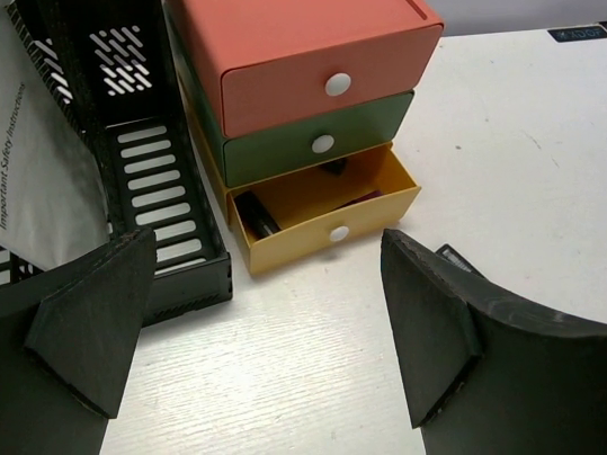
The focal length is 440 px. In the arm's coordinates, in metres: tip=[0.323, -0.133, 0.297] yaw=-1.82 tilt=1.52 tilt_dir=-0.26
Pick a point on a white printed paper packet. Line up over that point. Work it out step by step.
White printed paper packet: pixel (9, 163)
Going straight down, the gripper lands at: (243, 406)
Error right in the image ≈ -0.178 m
Error up in the image ≈ 0.125 m
Image right, in the arm's axes = (cos(yaw), sin(yaw)) = (cos(-1.82), sin(-1.82)) = (-0.247, -0.969)
Image up, in the arm's axes = (-sin(yaw), cos(yaw)) = (0.969, -0.247)
Move = error right × image right + error up × image up = -0.178 × (-0.247, -0.969) + 0.125 × (0.969, -0.247) = (0.165, 0.142) m
New position = tip + move = (0.323, -0.133) + (0.165, 0.142) = (0.488, 0.009) m
Distance to move = √(0.165² + 0.142²) = 0.218 m
Lined up to begin with (within 0.02 m)? 0.218 ≥ 0.02, so no
